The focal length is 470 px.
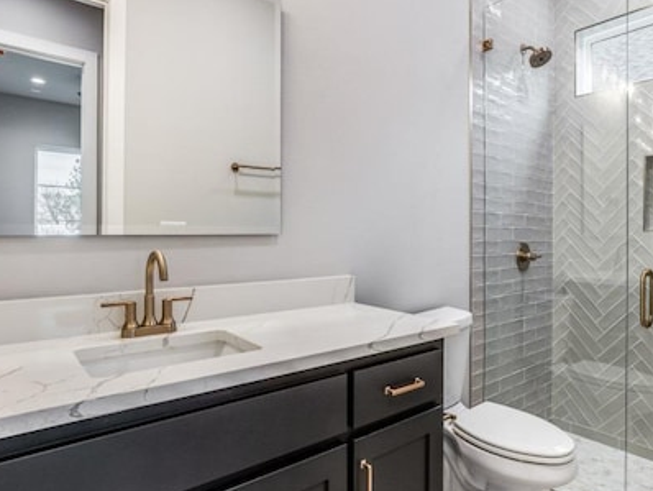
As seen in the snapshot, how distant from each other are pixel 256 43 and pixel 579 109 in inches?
73.0

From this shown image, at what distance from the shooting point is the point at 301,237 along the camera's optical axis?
1.71m

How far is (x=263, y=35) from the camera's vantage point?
62.9 inches

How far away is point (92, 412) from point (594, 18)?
2908 millimetres

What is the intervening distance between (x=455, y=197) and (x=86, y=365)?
1715 mm

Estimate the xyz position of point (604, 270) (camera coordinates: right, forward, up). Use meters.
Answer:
(1.49, 2.46, -0.13)

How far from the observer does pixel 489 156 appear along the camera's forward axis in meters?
2.43

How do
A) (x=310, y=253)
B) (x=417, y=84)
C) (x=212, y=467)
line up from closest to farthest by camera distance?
(x=212, y=467) < (x=310, y=253) < (x=417, y=84)

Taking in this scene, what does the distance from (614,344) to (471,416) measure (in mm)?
1115

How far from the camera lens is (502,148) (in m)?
2.49

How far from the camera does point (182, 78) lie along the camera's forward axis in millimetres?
1450

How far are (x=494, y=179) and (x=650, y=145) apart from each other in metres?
0.78

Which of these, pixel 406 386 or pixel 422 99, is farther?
pixel 422 99

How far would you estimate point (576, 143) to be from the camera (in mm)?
2557

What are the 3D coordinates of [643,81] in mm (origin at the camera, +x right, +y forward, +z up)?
(1632, 2367, 840)

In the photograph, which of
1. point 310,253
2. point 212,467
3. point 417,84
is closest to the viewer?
point 212,467

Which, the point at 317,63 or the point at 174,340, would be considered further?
the point at 317,63

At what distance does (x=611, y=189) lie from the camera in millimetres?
2418

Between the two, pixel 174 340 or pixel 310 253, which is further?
pixel 310 253

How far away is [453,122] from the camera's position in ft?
7.40

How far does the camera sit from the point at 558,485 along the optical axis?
157cm

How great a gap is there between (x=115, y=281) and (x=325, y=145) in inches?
34.2

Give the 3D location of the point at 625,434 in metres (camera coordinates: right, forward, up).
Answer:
(1.49, 2.28, -0.94)
